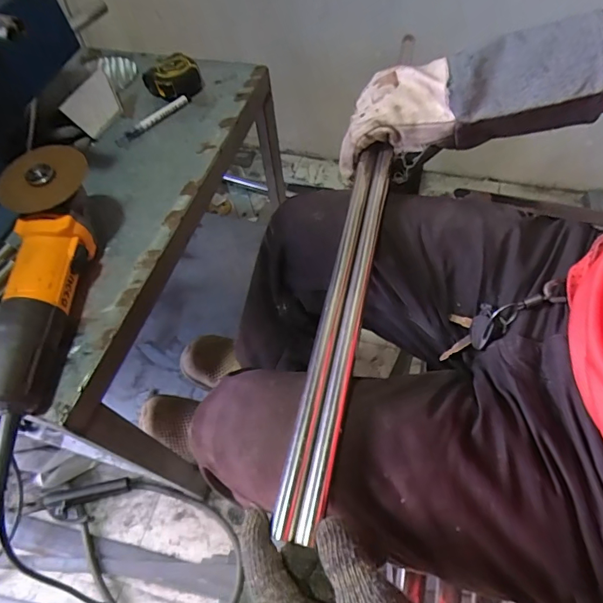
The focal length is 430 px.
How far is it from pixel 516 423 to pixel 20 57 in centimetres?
75.1

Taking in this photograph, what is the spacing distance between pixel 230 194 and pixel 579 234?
1048 millimetres

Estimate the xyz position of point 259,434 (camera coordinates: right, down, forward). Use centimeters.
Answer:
(-3.4, 10.8, 35.3)

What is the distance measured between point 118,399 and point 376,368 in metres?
0.551

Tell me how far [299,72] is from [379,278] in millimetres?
1121

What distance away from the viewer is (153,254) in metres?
0.521

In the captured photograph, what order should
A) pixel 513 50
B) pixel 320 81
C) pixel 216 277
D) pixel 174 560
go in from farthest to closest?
1. pixel 320 81
2. pixel 216 277
3. pixel 174 560
4. pixel 513 50

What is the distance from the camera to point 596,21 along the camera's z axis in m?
0.394

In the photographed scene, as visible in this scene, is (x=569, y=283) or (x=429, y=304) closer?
(x=569, y=283)

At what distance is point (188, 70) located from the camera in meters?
0.675

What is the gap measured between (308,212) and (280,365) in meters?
0.263

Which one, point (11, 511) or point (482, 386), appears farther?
point (11, 511)

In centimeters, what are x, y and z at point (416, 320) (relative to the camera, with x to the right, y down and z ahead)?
(12.3, 2.0, 46.5)

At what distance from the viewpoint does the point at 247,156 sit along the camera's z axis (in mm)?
1390

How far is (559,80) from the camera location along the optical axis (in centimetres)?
40.7

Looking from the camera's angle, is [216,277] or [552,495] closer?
[552,495]

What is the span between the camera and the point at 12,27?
41.4cm

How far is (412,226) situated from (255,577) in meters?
0.340

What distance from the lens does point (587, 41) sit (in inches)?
15.55

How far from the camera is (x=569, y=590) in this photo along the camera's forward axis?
1.005ft

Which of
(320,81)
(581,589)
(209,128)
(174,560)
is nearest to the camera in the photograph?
(581,589)

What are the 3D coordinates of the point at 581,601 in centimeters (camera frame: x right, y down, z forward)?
(20.0, 21.4, 30.9)

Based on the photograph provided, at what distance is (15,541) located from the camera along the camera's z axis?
843 millimetres
